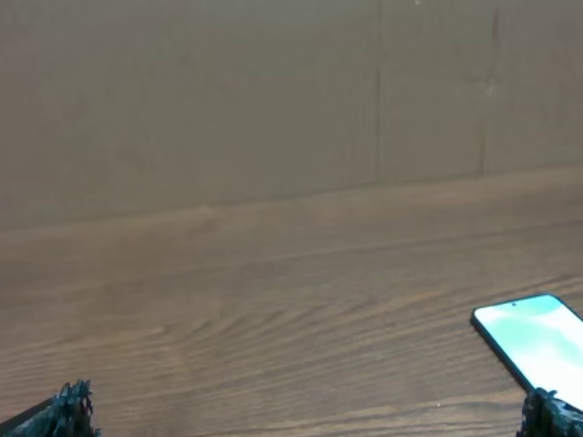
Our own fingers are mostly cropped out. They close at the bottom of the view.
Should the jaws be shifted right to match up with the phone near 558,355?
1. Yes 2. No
1. Yes
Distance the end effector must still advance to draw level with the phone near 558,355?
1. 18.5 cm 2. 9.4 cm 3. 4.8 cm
1. 18.5 cm
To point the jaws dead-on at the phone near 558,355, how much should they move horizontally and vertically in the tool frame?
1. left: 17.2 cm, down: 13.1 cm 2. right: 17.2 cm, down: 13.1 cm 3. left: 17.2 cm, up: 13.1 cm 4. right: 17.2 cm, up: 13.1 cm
2. right: 17.2 cm, down: 13.1 cm
